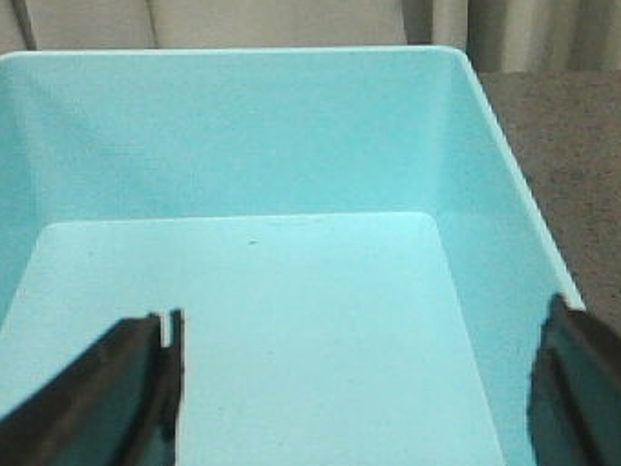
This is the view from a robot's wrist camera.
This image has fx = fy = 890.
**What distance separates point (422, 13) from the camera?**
25.9 inches

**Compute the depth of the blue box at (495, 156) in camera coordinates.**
15.0 inches

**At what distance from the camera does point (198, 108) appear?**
18.8 inches

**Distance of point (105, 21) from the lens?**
25.2 inches

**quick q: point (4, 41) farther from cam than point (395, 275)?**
yes

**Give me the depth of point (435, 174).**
19.6 inches

